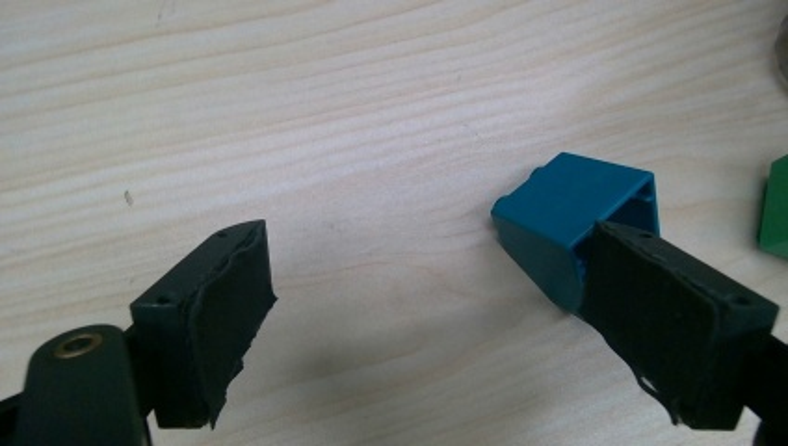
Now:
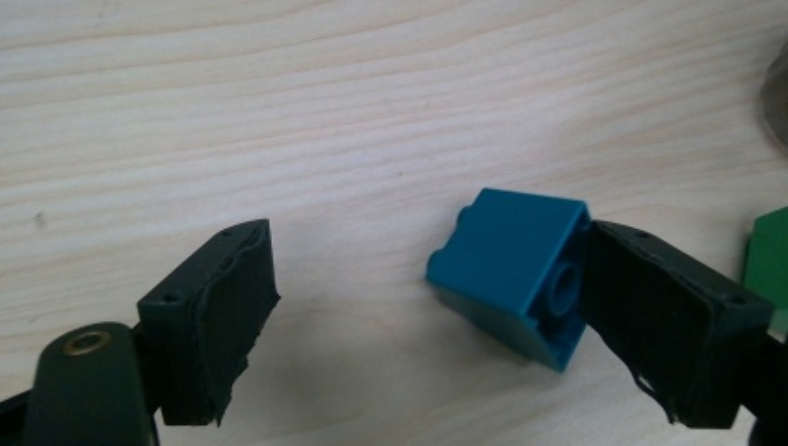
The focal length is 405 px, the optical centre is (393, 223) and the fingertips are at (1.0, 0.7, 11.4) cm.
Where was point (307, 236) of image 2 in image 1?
[361, 199]
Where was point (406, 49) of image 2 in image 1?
[436, 28]
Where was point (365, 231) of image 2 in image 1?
[412, 192]
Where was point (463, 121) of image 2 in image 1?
[494, 90]
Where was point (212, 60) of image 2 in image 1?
[261, 49]
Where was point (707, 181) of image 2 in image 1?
[724, 132]
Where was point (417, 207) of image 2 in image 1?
[457, 168]
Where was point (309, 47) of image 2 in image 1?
[347, 32]
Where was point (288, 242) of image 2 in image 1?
[345, 205]
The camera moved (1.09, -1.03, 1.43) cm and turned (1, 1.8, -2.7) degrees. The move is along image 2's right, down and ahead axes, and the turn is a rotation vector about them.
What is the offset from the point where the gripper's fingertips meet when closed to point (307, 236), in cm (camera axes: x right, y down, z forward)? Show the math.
Match in image 1: (361, 199)
Lens distortion: small
Without the rotation = (361, 199) rotated by (-1, -1.8, 2.7) degrees = (349, 204)
Disparity in x = 349 - 307 = 42 px
Pixels from centre = 349 - 393 = -44 px
Depth = (focal length * move right - pixels from centre * move ahead) / disparity = (405 * 1.09 - (-44) * 1.43) / 42 = (441.45 - (-62.92)) / 42 = 504.37 / 42 = 12.0 cm
Right of the camera = (x - centre x) * depth / focal length = (307 - 393) * 12.0 / 405 = -2.5 cm
Down from the camera = (y - centre y) * depth / focal length = (236 - 223) * 12.0 / 405 = 0.4 cm
Offset = (right, down, depth) - fingertips = (-2.5, 0.4, 12.0) - (1.0, 0.7, 11.4) = (-3.5, -0.3, 0.6) cm
Between the fingers? maybe
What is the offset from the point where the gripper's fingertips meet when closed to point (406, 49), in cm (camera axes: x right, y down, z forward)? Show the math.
Match in image 1: (436, 28)
Lens distortion: small
Without the rotation = (436, 28) rotated by (-1, -1.8, 2.7) degrees = (432, 39)
Disparity in x = 432 - 406 = 26 px
Pixels from centre = 432 - 393 = 39 px
Depth = (focal length * move right - pixels from centre * move ahead) / disparity = (405 * 1.09 - 39 * 1.43) / 26 = (441.45 - 55.77) / 26 = 385.68 / 26 = 14.8 cm
Right of the camera = (x - centre x) * depth / focal length = (406 - 393) * 14.8 / 405 = 0.5 cm
Down from the camera = (y - centre y) * depth / focal length = (49 - 223) * 14.8 / 405 = -6.4 cm
Offset = (right, down, depth) - fingertips = (0.5, -6.4, 14.8) - (1.0, 0.7, 11.4) = (-0.5, -7.1, 3.4) cm
Between the fingers? no
